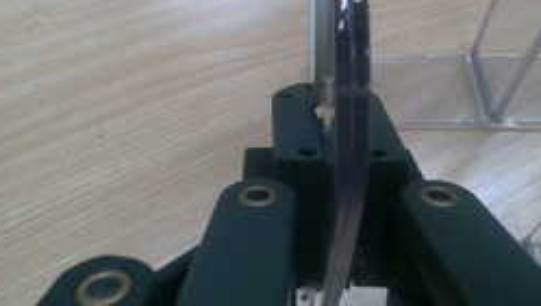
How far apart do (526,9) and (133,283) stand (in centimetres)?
25.6

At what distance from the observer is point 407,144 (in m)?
0.20

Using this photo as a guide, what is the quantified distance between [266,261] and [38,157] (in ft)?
0.59

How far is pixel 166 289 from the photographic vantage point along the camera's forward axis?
68mm

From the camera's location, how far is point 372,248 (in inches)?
3.42

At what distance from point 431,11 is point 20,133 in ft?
0.70

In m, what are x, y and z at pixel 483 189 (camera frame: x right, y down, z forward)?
(0.088, 0.015, 0.190)

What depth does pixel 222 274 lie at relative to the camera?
0.06m

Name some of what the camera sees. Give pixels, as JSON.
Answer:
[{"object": "transparent wall", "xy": [342, 90]}]

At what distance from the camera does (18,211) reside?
199 mm

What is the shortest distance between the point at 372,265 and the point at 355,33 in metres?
0.04

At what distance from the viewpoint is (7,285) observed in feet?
0.60

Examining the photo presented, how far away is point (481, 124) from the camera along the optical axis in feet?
0.68

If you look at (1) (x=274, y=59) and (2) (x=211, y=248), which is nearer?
(2) (x=211, y=248)

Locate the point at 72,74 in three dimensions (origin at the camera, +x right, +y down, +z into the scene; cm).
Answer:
(-9.8, -3.9, 23.8)

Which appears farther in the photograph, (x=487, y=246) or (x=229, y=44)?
(x=229, y=44)

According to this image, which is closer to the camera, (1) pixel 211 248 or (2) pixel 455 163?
(1) pixel 211 248

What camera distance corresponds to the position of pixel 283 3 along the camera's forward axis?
0.842 feet
